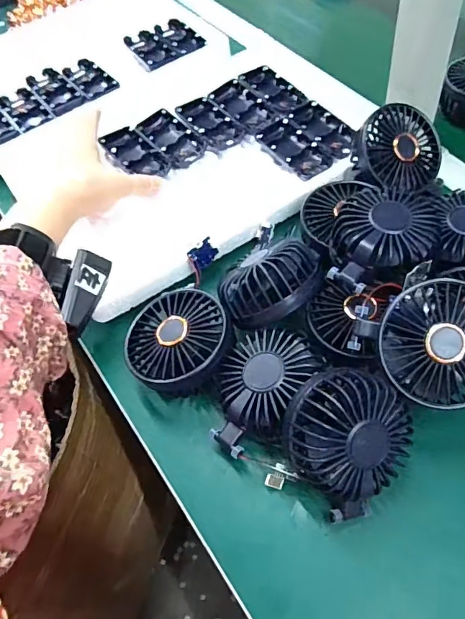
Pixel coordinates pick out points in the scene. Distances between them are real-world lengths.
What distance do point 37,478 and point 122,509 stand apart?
0.366 meters

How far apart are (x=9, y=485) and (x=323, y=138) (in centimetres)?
44.5

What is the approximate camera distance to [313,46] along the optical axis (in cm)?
155.1

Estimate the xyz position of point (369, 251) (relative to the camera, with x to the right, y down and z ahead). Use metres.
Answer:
(0.106, -0.044, 0.351)

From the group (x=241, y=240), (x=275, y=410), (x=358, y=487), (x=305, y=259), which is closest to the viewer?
(x=358, y=487)

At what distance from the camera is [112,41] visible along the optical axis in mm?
702

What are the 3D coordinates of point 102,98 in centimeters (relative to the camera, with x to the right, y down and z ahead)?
(-15.7, -25.9, 61.1)

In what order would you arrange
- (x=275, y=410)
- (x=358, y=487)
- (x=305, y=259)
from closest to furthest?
(x=358, y=487) → (x=275, y=410) → (x=305, y=259)

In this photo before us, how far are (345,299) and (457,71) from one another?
0.368 m

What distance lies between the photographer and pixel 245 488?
0.349 meters

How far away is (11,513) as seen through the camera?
0.854 ft

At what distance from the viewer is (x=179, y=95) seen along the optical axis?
0.602 metres

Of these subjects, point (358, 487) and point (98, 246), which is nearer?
point (358, 487)

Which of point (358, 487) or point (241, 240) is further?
point (241, 240)

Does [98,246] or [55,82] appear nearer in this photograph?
[98,246]

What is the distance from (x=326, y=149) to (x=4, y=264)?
34.0cm

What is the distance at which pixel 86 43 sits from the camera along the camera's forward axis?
712 mm

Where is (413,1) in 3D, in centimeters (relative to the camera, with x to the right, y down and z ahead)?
(16.6, -27.7, 42.6)

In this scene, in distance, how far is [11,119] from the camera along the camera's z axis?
621 mm

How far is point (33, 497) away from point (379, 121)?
0.426 meters

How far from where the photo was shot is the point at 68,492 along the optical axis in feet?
1.569

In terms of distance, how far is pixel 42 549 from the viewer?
1.494ft

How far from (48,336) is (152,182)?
0.697 ft
